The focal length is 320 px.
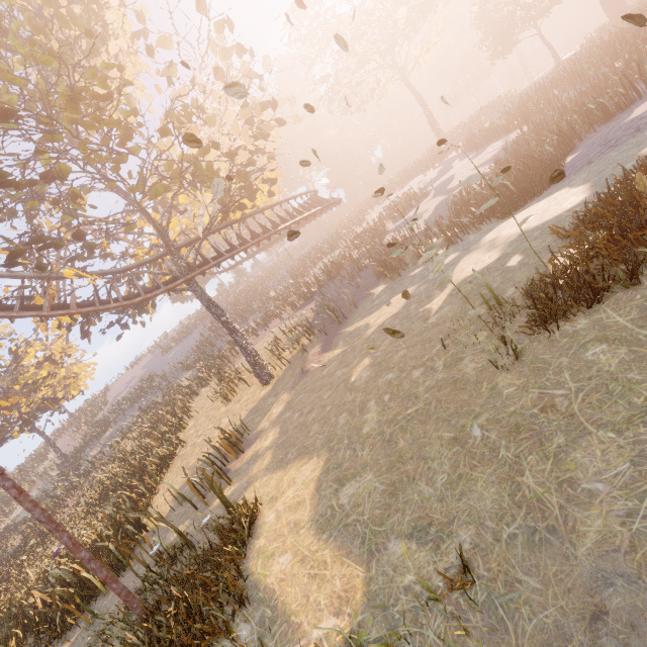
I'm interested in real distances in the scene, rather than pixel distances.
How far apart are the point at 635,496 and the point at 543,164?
15.3 m

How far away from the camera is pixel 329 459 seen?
6.37 meters

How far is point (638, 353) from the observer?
137 inches

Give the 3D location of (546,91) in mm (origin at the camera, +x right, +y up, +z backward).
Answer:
(15805, 16450, -22938)

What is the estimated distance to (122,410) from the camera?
3797 cm

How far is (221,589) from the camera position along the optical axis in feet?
16.4

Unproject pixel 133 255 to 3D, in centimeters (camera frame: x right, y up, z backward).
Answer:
(-1067, 384, -1820)

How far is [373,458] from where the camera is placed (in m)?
5.39

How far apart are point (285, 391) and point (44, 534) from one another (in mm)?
19797

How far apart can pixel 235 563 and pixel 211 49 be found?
15832 mm

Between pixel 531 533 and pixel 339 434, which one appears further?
pixel 339 434

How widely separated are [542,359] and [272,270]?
52.7m

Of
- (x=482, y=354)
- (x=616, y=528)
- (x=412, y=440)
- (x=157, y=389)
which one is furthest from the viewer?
(x=157, y=389)

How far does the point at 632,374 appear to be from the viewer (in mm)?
3354

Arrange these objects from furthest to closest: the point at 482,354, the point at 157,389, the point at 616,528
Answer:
the point at 157,389
the point at 482,354
the point at 616,528

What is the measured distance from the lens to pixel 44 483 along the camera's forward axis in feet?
112

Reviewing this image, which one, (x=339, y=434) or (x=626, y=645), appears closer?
(x=626, y=645)

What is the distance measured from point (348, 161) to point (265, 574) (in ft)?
260

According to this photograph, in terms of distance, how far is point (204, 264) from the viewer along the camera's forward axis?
680 inches

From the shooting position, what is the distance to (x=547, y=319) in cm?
477

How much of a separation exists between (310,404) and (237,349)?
18.9 metres

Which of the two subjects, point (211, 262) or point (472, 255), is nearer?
point (472, 255)

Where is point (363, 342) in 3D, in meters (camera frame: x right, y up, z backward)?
(1.43, -0.67, -11.55)
